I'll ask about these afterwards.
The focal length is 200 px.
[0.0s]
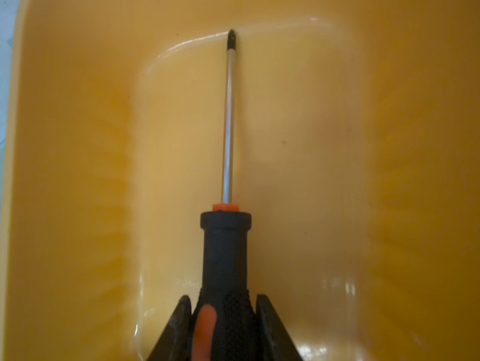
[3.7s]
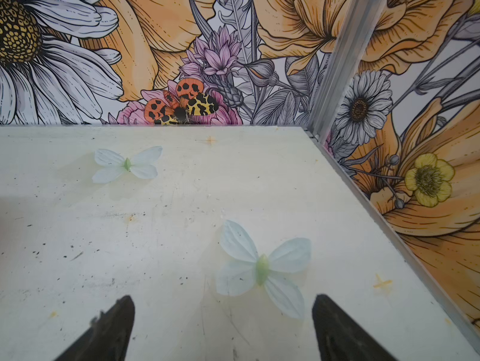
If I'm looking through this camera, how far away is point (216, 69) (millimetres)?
392

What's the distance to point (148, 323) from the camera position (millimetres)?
160

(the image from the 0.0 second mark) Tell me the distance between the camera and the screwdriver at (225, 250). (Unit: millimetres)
90

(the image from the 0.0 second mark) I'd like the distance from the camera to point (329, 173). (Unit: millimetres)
116

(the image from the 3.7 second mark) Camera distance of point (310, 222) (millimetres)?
266

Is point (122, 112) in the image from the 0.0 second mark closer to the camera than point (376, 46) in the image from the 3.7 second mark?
Yes

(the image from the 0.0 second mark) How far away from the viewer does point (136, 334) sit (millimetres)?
124

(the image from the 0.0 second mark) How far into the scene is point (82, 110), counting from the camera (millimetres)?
103

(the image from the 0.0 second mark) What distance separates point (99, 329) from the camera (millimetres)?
105

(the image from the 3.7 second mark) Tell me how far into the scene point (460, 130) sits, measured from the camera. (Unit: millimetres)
258

